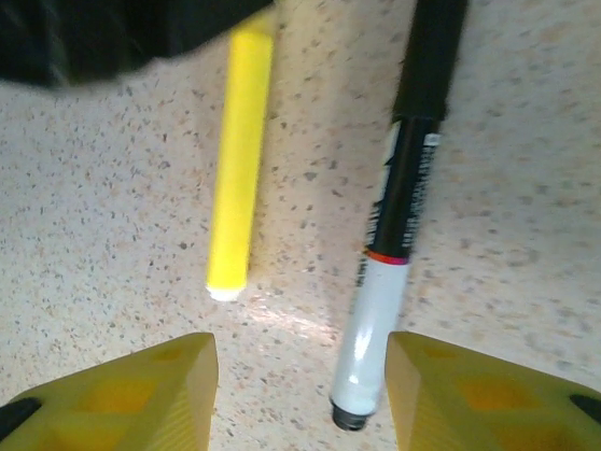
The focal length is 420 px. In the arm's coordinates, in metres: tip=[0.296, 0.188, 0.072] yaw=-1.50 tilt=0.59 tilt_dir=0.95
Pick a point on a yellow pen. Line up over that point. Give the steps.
Yellow pen: at (241, 160)
Spot straight below the gripper: (365, 294)
Offset right in the picture ≈ -0.046 m
Offset up in the picture ≈ 0.041 m
Picture right, in the arm's axes = (cos(yaw), sin(yaw)) = (cos(-1.50), sin(-1.50)) = (0.071, -0.997)
Picture up, in the arm's axes = (-sin(yaw), cos(yaw)) = (0.997, 0.071)
Move = offset right · picture right + offset up · picture up = -0.046 · (0.071, -0.997) + 0.041 · (0.997, 0.071) = (0.038, 0.049) m
Target = tip + move = (0.296, 0.188) + (0.038, 0.049) = (0.334, 0.237) m
Distance to move = √(0.038² + 0.049²) = 0.062 m
Already lined up (within 0.02 m)? 0.062 ≥ 0.02, so no
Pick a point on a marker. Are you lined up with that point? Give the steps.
Marker: at (385, 279)
Spot straight below the gripper: (365, 294)
Offset right in the picture ≈ 0.005 m
Offset up in the picture ≈ 0.006 m
Picture right, in the arm's axes = (cos(yaw), sin(yaw)) = (cos(-1.50), sin(-1.50)) = (0.071, -0.997)
Picture up, in the arm's axes = (-sin(yaw), cos(yaw)) = (0.997, 0.071)
Move = offset right · picture right + offset up · picture up = 0.005 · (0.071, -0.997) + 0.006 · (0.997, 0.071) = (0.006, -0.005) m
Target = tip + move = (0.296, 0.188) + (0.006, -0.005) = (0.302, 0.183) m
Distance to move = √(0.006² + (-0.005)²) = 0.008 m
Lined up (within 0.02 m)? 0.008 < 0.02, so yes
